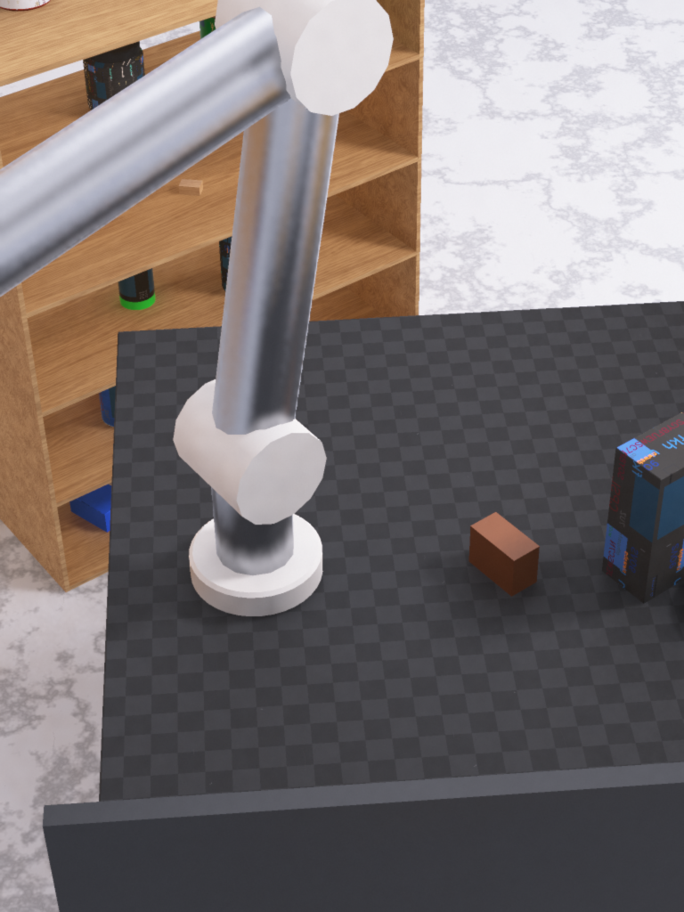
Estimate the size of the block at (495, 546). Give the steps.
Actual size ~ 9.1 cm
Edge pixels: (470, 526), (536, 580)
Size in the image = sqrt((536 - 470)**2 + (580 - 526)**2) = 85 px
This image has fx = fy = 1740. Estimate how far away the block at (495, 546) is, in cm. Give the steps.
Distance = focal length * actual size / size in the image = 1740 * 9.1 / 85 = 186.3 cm
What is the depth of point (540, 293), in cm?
336.7
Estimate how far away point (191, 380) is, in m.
2.134
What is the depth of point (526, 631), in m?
1.798
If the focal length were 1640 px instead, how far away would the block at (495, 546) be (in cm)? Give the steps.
Distance = focal length * actual size / size in the image = 1640 * 9.1 / 85 = 175.6 cm
